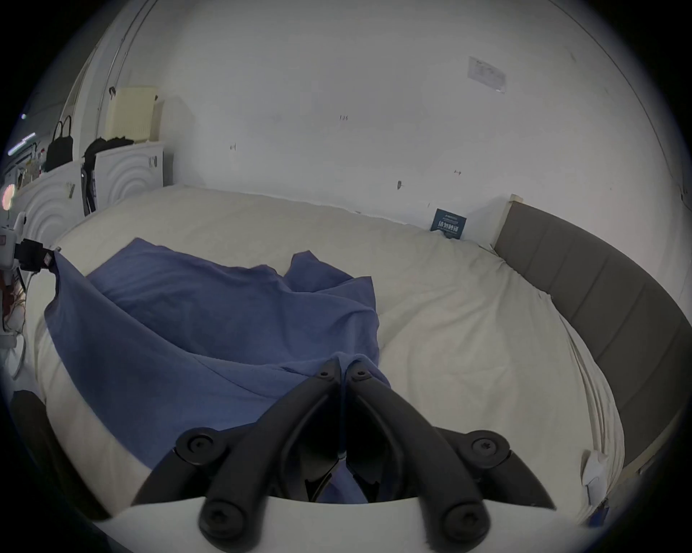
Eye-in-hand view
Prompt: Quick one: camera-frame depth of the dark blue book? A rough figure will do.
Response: 0.98 m

